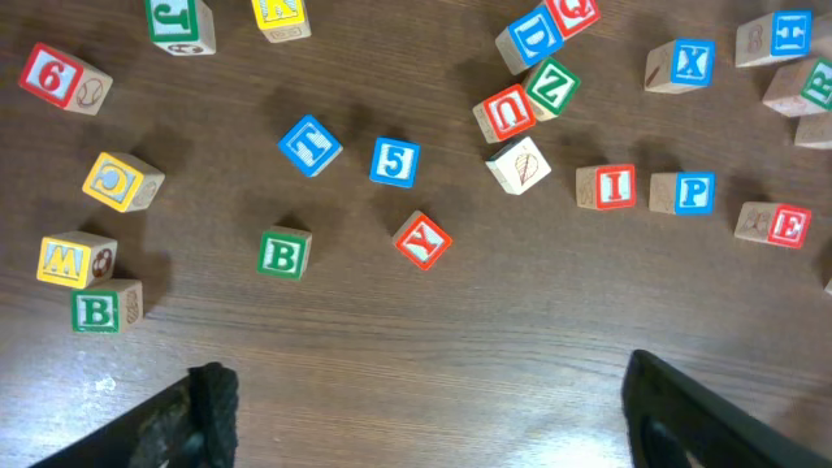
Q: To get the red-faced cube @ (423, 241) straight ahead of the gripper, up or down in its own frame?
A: down
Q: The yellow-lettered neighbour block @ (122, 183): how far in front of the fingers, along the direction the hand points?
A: approximately 18.9cm
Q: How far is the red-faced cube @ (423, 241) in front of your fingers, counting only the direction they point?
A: approximately 19.5cm
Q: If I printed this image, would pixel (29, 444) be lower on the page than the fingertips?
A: yep
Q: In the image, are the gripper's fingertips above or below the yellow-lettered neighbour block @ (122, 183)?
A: below
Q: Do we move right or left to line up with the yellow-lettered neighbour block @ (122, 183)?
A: left
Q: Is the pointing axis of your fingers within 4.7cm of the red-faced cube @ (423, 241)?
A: nope
